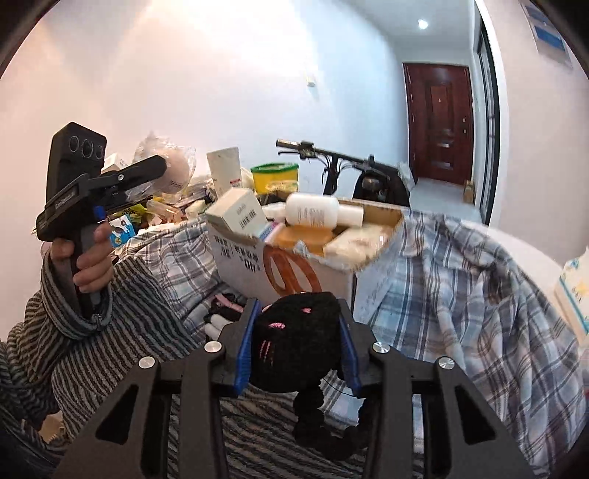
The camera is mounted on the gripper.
Input: Was the camera aimed too far left to have the blue plaid cloth at 459,298 centred?
Output: yes
Input: From which side should air be blown at the blue plaid cloth at 459,298 to move it away from the photo's middle, left or right?
Output: left
